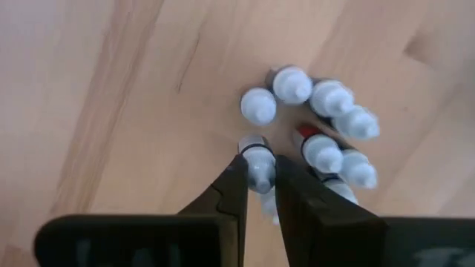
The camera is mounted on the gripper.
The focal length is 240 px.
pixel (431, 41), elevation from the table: 0.0 centimetres
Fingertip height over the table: 5.0 centimetres
